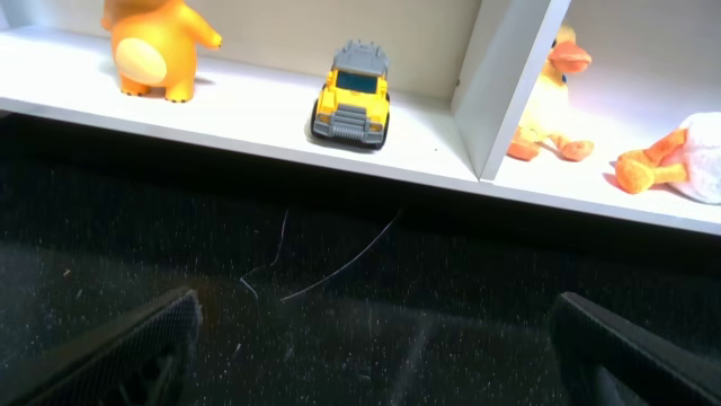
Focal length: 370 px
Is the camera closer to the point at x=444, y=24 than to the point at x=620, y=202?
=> no
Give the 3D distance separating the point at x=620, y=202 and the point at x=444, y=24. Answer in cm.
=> 25.0
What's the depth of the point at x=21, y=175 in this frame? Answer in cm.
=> 35.9
